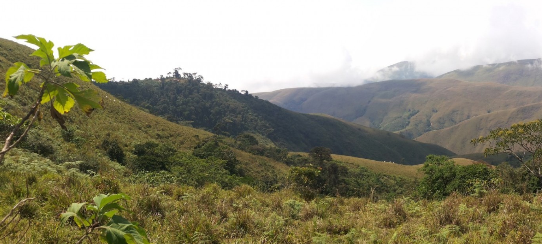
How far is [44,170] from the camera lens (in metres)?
8.45

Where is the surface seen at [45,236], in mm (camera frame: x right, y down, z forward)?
(-2676, 1371, 4108)

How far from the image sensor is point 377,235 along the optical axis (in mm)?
5604

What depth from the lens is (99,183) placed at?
7527 millimetres

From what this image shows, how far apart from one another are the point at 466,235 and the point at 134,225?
5.53m

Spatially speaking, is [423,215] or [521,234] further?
[423,215]

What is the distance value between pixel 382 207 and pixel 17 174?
7919 millimetres

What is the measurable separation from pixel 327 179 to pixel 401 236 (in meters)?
33.9

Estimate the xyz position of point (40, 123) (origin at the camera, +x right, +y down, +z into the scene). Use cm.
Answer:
(-1662, 17, 2521)

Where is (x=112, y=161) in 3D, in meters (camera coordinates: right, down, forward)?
(-12.21, 3.08, 26.35)

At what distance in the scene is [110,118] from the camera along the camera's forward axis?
1620 inches

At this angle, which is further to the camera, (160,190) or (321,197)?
(321,197)

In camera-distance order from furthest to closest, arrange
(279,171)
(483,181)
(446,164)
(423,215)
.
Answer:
(279,171), (446,164), (483,181), (423,215)

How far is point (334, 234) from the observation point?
598 cm

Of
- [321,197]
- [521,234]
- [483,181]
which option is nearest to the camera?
[521,234]

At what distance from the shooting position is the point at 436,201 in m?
8.45

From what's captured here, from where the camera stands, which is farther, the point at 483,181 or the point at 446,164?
the point at 446,164

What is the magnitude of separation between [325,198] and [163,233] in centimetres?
563

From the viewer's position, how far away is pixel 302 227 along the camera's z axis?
5907mm

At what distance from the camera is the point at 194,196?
7459 millimetres

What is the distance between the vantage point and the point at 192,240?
4.67m

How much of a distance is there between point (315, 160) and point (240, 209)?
42.9 metres

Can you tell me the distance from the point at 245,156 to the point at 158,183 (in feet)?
141
